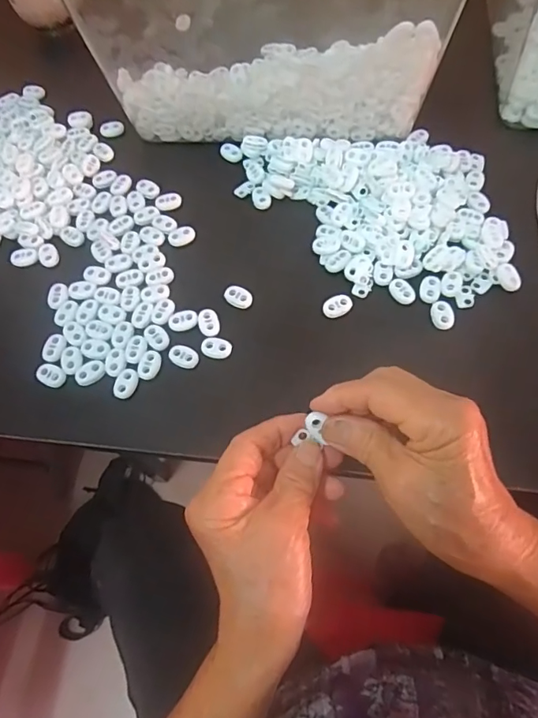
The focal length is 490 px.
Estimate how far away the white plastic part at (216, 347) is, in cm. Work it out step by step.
Opposite edges: (200, 348), (232, 348)
Real span: about 2.3 cm
Span in pixels = 232 - 200 = 32 px
Depth = focal length * real span / span in pixels = 490 * 2.3 / 32 = 35.2 cm
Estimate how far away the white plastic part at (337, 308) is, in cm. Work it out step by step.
Opposite edges: (322, 306), (353, 306)
Real span: about 2.3 cm
Span in pixels = 353 - 322 = 31 px
Depth = focal length * real span / span in pixels = 490 * 2.3 / 31 = 36.4 cm
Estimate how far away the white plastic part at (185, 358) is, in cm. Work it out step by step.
Opposite edges: (168, 357), (199, 357)
Real span: about 2.3 cm
Span in pixels = 199 - 168 = 31 px
Depth = focal length * real span / span in pixels = 490 * 2.3 / 31 = 36.4 cm
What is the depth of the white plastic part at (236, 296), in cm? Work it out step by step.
Opposite edges: (223, 297), (252, 297)
Real span: about 2.3 cm
Span in pixels = 252 - 223 = 29 px
Depth = focal length * real span / span in pixels = 490 * 2.3 / 29 = 38.9 cm
